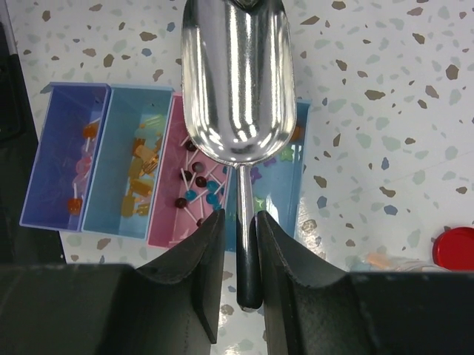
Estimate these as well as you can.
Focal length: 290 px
The left/right displacement of the candies at pixel 141,168 relative to the tool tip is 130 millimetres to the left.
The forward distance from the fingertips along the gripper's axis to the candies at pixel 141,168 is 172 millimetres.
